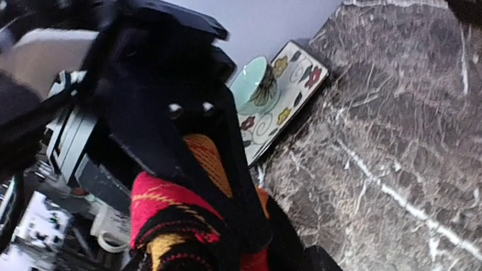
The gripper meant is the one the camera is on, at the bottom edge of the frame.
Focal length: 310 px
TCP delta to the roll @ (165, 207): Left 0.8 inches, then up 0.7 inches, then forward 0.3 inches.
